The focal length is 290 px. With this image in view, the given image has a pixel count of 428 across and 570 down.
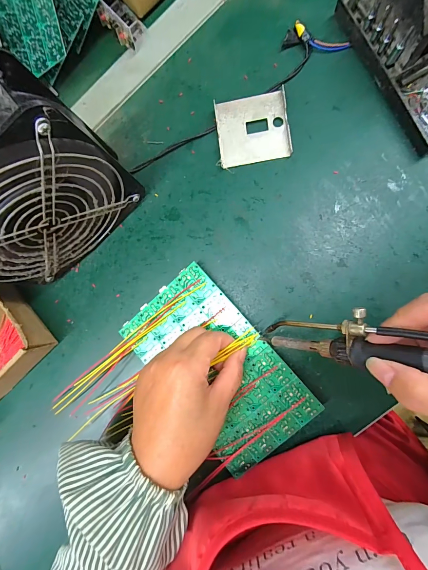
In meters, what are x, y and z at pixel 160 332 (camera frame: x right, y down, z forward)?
(-0.052, 0.046, 0.283)

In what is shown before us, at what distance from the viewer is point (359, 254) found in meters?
0.267

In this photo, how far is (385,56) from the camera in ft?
0.839

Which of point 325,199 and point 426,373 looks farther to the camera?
point 325,199

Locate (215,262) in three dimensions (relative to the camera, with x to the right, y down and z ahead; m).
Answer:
(0.001, -0.023, 0.290)

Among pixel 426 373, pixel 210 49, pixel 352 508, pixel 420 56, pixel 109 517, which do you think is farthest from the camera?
pixel 210 49

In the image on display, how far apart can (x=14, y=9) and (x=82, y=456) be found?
43.5 cm

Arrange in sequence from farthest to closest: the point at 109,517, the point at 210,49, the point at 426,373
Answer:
the point at 210,49, the point at 109,517, the point at 426,373

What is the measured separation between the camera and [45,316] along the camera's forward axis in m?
0.321

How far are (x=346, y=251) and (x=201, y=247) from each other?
13.8 centimetres

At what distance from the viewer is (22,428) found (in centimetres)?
31.8

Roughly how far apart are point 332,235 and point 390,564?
0.237 metres

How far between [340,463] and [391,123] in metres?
0.297

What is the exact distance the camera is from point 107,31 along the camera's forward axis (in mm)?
327

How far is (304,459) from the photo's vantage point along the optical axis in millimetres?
245

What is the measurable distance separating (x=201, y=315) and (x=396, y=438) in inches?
10.33

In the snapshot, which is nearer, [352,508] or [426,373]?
[426,373]

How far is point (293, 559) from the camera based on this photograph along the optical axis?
0.202 m

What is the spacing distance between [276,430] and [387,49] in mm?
348

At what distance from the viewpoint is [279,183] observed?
28.3 centimetres

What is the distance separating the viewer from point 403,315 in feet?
0.561

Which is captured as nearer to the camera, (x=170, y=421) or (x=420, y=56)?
(x=170, y=421)

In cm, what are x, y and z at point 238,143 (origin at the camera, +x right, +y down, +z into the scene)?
(2.4, -14.0, 28.8)
